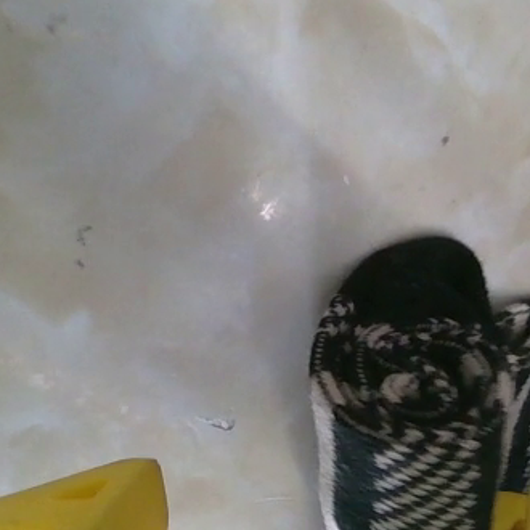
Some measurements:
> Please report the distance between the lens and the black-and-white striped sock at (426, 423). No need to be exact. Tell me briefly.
I'd say 12 cm.
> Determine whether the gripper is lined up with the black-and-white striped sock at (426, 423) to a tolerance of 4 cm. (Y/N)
Y.
